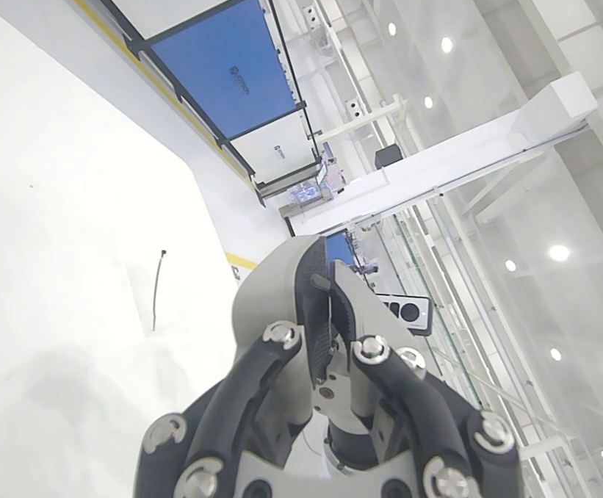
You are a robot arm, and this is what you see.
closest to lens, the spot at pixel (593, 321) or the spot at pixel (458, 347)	The spot at pixel (593, 321)
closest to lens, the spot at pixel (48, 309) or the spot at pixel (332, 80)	The spot at pixel (48, 309)
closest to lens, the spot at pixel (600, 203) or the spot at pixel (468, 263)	The spot at pixel (600, 203)
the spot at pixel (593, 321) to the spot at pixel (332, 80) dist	4.4 m
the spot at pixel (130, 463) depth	0.3 m
